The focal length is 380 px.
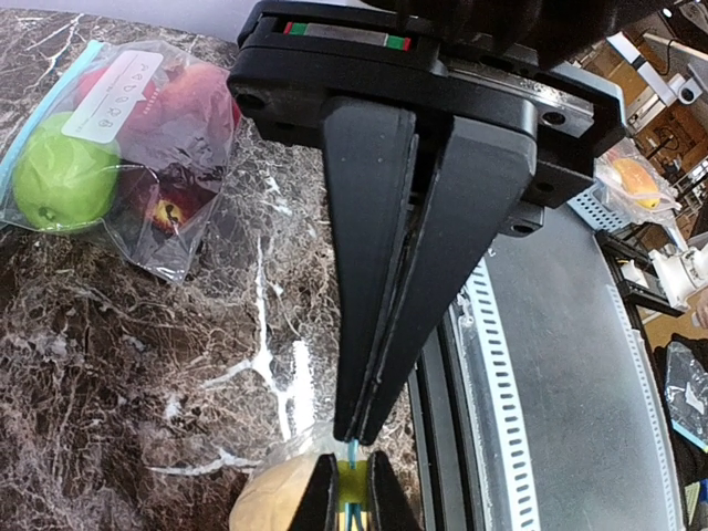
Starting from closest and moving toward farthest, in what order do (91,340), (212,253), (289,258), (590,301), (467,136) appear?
(467,136) < (91,340) < (212,253) < (289,258) < (590,301)

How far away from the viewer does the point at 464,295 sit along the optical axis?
353 millimetres

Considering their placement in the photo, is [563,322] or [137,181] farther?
[563,322]

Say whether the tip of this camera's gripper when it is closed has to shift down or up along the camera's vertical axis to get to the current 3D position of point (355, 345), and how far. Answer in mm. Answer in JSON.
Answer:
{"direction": "up", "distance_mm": 37}

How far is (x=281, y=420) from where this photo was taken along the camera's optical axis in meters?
0.224

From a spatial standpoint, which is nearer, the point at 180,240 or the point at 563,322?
the point at 180,240

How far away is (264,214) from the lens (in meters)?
0.304

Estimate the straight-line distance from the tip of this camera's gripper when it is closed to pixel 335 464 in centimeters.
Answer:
0.9

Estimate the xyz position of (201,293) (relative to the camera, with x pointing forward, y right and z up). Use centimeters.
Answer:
(24.5, -9.7, -1.8)

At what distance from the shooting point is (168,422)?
0.193 metres

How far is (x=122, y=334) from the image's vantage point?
205 millimetres

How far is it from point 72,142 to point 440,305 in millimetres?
214

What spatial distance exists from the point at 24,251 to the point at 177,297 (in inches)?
4.65

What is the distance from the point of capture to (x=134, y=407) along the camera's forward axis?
0.187 m

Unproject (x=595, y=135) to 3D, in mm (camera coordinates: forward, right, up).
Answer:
(82, 67, 35)

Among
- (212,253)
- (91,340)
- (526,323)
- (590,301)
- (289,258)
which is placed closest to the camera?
(91,340)

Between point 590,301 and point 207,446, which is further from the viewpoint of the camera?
point 590,301

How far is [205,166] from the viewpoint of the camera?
22.2cm

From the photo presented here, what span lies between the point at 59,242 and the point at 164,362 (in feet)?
0.376

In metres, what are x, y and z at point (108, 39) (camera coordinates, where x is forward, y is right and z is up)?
(0.337, -0.283, 0.273)

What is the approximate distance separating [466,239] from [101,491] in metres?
0.218

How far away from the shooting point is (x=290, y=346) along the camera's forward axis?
0.254 m

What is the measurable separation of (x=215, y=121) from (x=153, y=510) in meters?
0.250

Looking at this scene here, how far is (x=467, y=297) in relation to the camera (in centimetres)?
35.5

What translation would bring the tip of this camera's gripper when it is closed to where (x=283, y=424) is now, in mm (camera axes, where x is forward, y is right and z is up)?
(131, -41, -45)

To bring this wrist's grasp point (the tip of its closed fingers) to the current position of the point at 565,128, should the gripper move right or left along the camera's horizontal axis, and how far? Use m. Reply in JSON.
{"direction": "right", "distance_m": 0.056}

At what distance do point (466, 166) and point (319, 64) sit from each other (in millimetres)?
38
